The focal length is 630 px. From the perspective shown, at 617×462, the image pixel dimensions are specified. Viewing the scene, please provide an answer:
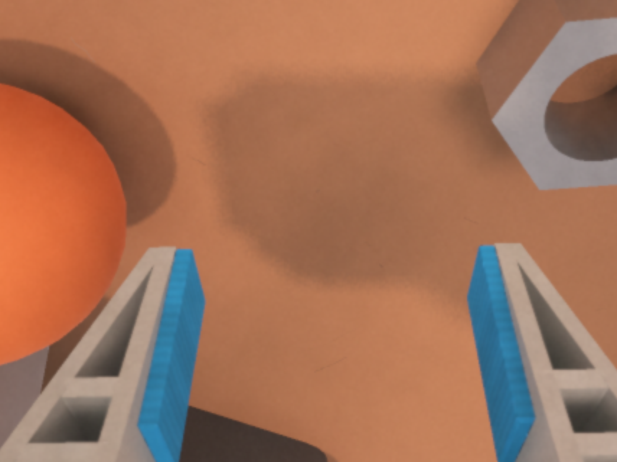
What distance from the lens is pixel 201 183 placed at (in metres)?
0.160

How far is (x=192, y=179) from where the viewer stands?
15.9 centimetres

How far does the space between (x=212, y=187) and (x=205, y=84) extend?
0.031 metres

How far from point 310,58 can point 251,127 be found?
23 mm

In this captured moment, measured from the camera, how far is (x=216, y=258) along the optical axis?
0.592ft

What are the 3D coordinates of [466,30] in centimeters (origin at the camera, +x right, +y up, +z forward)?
(3.2, 4.1, 12.6)

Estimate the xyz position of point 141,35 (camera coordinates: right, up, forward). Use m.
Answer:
(-0.034, 0.040, 0.131)

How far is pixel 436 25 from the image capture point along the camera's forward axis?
12.5 centimetres

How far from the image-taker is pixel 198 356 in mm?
217

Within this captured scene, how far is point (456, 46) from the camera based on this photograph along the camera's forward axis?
12.9cm

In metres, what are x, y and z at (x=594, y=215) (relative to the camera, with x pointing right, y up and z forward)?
(0.075, 0.004, 0.162)

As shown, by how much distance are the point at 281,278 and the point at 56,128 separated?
83 mm

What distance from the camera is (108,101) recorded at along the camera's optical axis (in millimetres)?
143

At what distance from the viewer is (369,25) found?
126 mm

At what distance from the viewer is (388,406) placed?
0.238 metres
